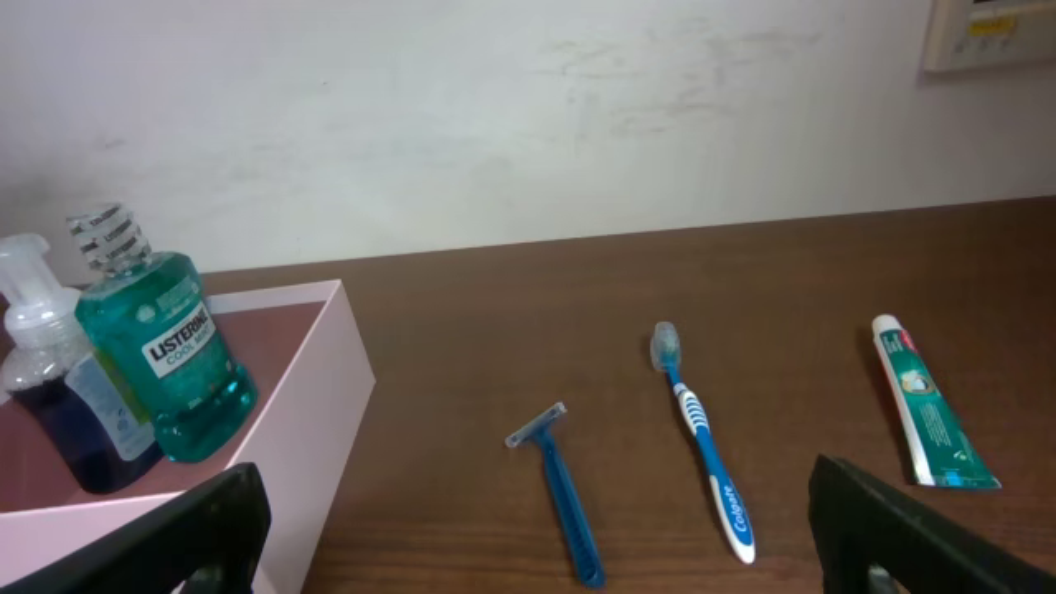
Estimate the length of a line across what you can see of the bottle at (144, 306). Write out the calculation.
Physical size ≈ 17.2 cm
Opposite edges: (87, 215), (228, 438)
Size in pixels = √((228 - 87)² + (438 - 215)²) = 264 px
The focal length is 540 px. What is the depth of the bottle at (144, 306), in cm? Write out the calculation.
Depth = focal length · physical size / size in pixels = 540 · 17.2 / 264 = 35.2 cm
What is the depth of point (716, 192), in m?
0.595
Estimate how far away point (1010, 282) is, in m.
0.433
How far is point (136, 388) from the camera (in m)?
0.340
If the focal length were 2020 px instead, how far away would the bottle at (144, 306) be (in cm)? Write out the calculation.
Depth = focal length · physical size / size in pixels = 2020 · 17.2 / 264 = 131.6 cm
